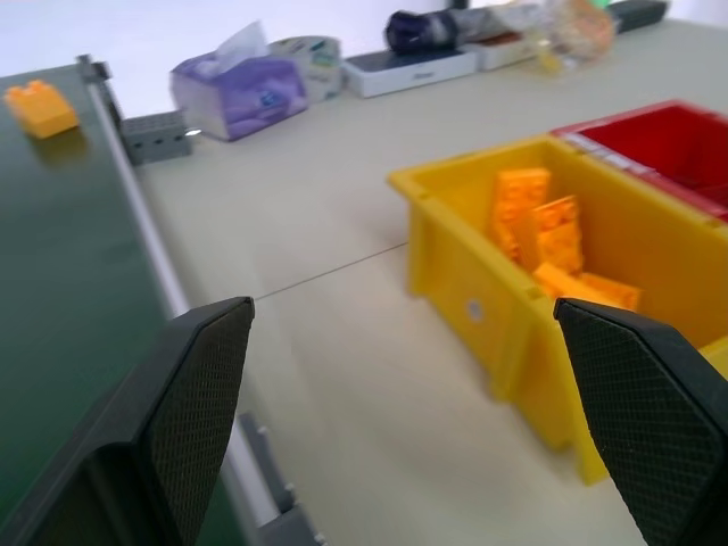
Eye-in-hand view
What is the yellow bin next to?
A red bin.

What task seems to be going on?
Probably sorting blocks into bins.

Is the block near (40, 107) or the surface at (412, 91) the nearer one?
It's the block near (40, 107).

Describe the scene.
A gripper with two dark jaws is over a pale tabletop, beside a dark green conveyor-like surface with an orange block on it. On the right, a yellow bin holds several orange blocks, with a red bin beside it. A purple tissue pack and assorted other items sit at the back of the table.

